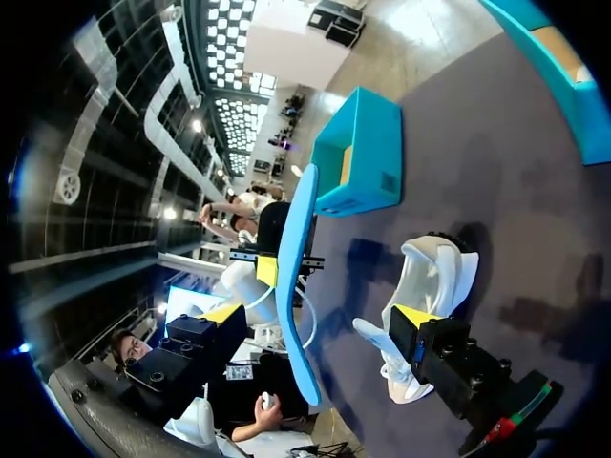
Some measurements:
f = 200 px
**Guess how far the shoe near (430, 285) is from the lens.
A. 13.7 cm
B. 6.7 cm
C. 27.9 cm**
C

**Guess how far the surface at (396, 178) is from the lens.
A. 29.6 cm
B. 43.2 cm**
B

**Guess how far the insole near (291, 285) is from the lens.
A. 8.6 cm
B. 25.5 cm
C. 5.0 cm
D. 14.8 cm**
D

